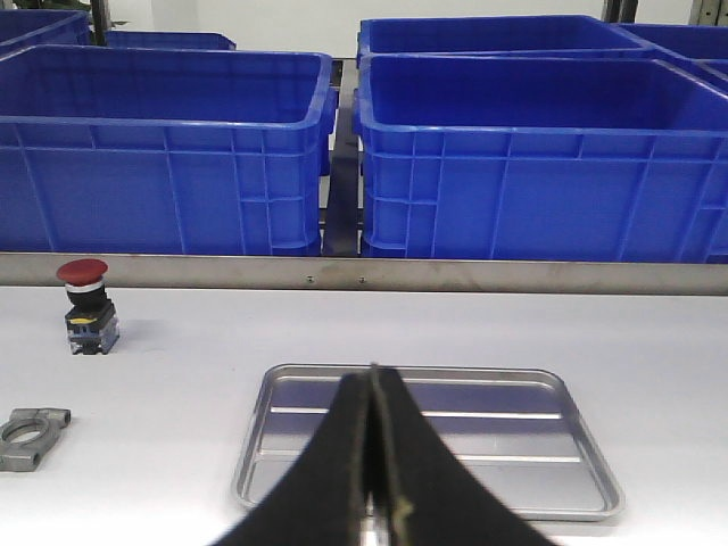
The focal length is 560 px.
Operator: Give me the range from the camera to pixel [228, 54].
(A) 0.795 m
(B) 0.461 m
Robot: A
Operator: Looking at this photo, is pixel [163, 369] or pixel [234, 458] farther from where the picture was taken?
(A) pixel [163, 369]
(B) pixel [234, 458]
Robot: A
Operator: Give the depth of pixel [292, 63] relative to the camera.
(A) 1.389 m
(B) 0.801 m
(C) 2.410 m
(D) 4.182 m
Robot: B
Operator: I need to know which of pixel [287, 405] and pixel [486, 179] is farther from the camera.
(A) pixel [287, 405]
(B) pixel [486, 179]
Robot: B
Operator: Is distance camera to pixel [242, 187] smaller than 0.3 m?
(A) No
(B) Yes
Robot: A
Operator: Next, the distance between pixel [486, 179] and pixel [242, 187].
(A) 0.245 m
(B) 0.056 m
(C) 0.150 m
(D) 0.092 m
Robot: A
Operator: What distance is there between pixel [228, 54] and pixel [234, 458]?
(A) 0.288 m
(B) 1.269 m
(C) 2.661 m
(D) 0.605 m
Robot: D
